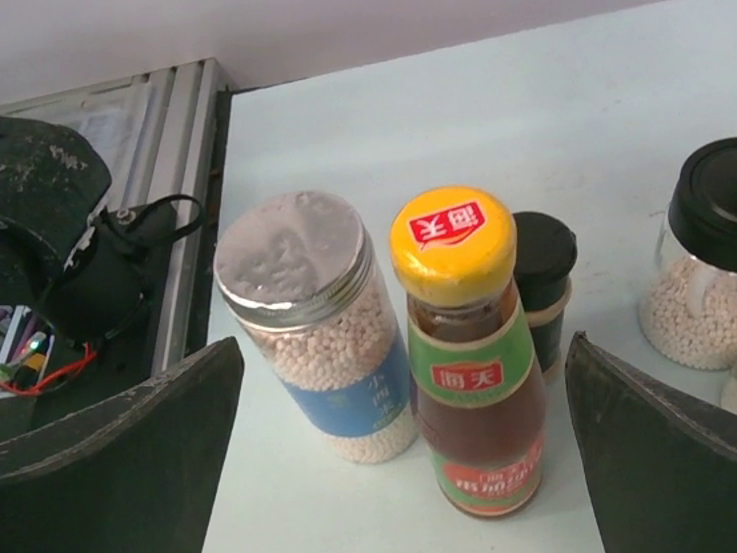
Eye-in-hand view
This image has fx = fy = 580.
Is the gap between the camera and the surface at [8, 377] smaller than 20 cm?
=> no
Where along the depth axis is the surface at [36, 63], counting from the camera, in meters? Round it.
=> 0.60 m
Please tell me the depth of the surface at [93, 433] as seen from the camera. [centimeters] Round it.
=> 9 cm
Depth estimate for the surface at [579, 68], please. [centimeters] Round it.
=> 47 cm
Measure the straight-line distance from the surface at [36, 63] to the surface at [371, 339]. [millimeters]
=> 555 mm
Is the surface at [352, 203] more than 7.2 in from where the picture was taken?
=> yes
